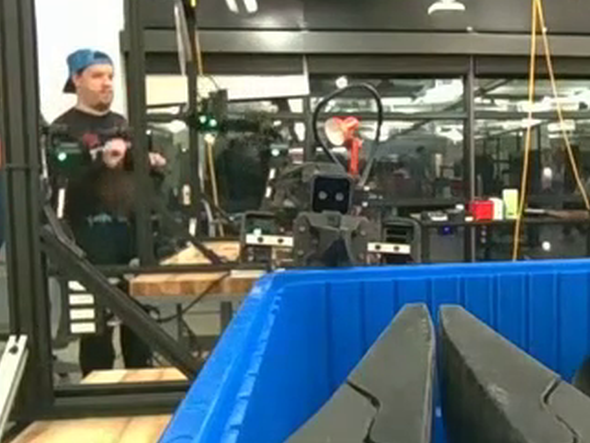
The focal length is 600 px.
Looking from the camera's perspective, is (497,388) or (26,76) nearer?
(497,388)

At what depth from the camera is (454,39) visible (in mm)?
4459

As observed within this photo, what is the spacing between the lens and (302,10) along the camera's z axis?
4580 mm

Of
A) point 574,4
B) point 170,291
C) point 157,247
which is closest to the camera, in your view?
point 170,291

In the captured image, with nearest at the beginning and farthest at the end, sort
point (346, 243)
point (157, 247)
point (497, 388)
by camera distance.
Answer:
point (497, 388) < point (346, 243) < point (157, 247)

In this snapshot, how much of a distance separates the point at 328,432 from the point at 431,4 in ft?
15.873

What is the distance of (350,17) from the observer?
4544mm

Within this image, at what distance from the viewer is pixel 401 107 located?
4520mm

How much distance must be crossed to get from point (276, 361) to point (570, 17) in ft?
15.792

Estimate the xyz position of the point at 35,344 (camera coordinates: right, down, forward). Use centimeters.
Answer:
(-28.9, 14.0, 73.1)

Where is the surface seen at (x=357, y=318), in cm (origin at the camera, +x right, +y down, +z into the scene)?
(5.9, 9.1, 56.0)

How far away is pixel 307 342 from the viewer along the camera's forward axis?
549 mm

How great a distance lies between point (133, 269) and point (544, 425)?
194.1cm

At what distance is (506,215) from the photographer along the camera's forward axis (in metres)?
3.569

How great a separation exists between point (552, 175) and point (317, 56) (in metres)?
2.015

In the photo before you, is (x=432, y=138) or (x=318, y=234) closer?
(x=318, y=234)

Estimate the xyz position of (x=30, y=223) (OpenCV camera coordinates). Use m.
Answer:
(-0.298, 0.002, 0.743)

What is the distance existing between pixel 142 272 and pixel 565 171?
11.792ft

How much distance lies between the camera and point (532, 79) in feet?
14.525

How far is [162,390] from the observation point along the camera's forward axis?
0.750 m

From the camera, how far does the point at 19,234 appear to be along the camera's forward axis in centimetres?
74.0

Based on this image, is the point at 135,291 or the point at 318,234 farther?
the point at 135,291

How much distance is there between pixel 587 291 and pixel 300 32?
4.293 metres
